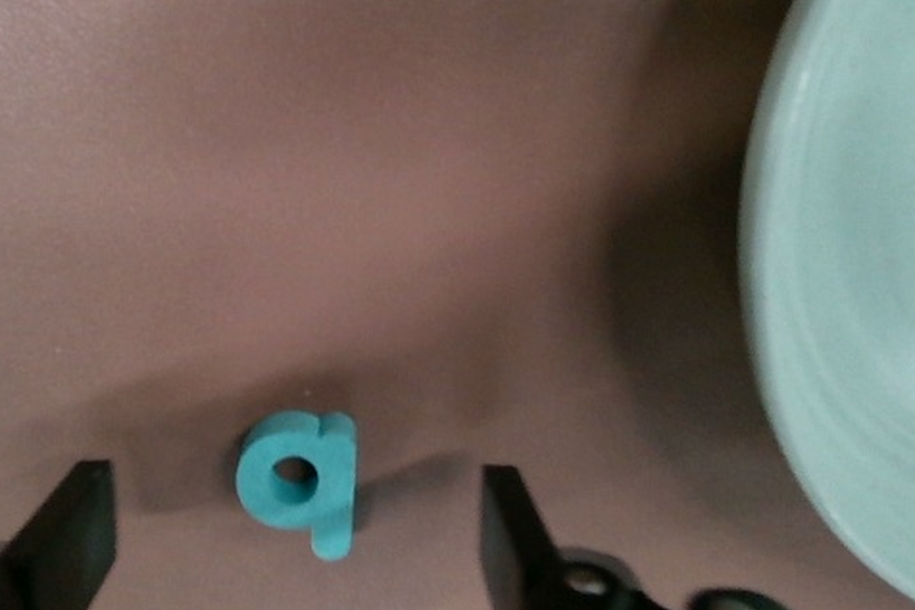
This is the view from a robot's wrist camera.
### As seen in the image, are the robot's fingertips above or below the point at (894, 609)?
Above.

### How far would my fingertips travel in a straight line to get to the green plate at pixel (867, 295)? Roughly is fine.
About 0.12 m.

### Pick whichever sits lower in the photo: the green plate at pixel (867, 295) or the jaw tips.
The jaw tips.

